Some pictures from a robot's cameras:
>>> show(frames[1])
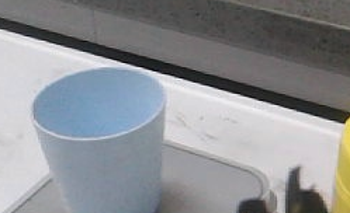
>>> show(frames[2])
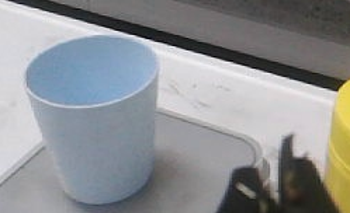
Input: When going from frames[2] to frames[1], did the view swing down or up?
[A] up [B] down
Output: A
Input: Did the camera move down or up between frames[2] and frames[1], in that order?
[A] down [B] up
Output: B
